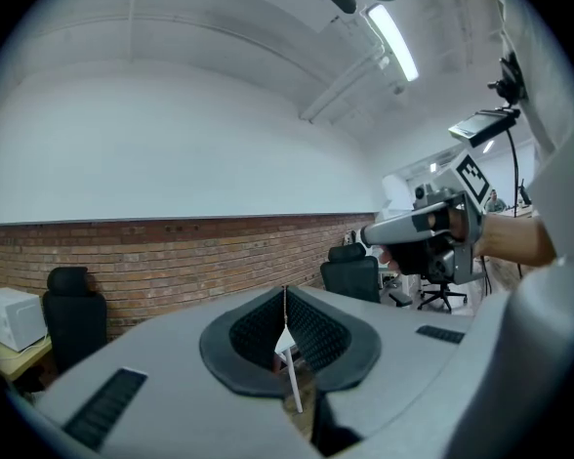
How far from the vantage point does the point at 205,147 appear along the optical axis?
93.1 cm

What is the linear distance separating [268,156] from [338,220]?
126.9 centimetres

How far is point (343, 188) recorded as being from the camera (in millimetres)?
1973

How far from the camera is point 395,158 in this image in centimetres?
239.2

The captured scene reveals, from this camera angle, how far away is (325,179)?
1.756 m

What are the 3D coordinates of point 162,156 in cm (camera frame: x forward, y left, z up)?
(74.1, 83.6, 47.5)

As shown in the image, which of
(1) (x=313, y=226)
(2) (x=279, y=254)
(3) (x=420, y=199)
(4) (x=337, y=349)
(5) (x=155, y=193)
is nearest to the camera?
(4) (x=337, y=349)

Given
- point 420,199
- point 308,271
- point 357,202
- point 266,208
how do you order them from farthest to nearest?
1. point 357,202
2. point 308,271
3. point 266,208
4. point 420,199

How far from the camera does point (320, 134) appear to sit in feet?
6.308

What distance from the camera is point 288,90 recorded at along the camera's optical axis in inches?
59.76

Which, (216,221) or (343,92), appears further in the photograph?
(343,92)

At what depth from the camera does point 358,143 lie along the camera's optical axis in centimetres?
285.3

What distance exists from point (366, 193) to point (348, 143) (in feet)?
3.483

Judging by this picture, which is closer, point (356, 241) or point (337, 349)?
point (337, 349)

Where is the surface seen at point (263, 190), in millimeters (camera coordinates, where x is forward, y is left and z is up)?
(1192, 200, 321)

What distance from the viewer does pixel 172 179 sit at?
2.561 ft

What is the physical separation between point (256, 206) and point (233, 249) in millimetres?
381

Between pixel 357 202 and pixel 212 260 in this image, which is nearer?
pixel 212 260

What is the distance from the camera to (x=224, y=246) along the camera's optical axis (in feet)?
3.518

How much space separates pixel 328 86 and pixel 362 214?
2.175m

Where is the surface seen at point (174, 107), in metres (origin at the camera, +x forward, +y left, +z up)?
(0.777, 0.907, 0.960)

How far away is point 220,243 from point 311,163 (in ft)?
4.413

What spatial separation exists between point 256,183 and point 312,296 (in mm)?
1180
